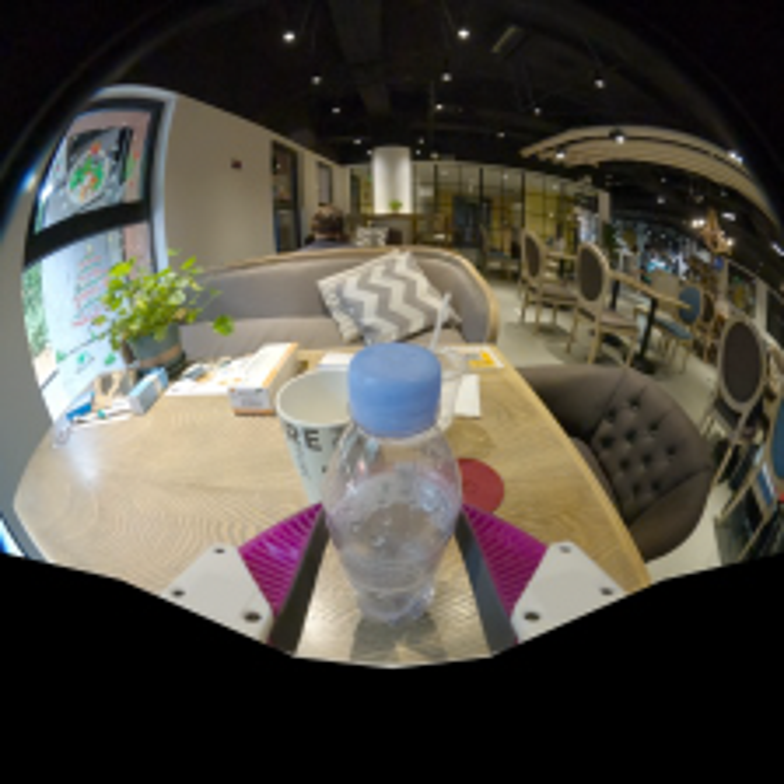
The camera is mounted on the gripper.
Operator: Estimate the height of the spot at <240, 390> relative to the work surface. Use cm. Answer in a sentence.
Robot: Relative to the work surface, the height of the spot at <240, 390> is 4.5 cm.
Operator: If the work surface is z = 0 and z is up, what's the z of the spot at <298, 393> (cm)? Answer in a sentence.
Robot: Measured up from the work surface, the spot at <298, 393> is at 11.9 cm.
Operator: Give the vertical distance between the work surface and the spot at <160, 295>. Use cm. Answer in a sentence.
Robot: Measured up from the work surface, the spot at <160, 295> is at 19.2 cm.
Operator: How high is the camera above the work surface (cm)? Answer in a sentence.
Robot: The camera is 26.1 cm above the work surface.
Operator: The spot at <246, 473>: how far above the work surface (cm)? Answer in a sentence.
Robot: Measured up from the work surface, the spot at <246, 473> is at 0.0 cm.
